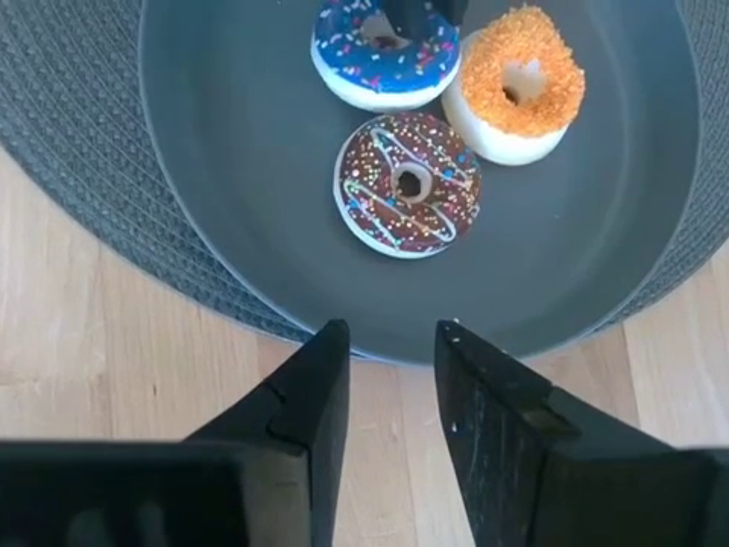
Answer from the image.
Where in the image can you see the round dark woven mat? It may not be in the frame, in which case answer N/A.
(x=29, y=137)
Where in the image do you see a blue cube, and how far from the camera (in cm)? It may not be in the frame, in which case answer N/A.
N/A
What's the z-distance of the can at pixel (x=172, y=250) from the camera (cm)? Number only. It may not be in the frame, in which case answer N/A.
N/A
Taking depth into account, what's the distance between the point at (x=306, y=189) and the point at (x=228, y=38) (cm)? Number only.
5.9
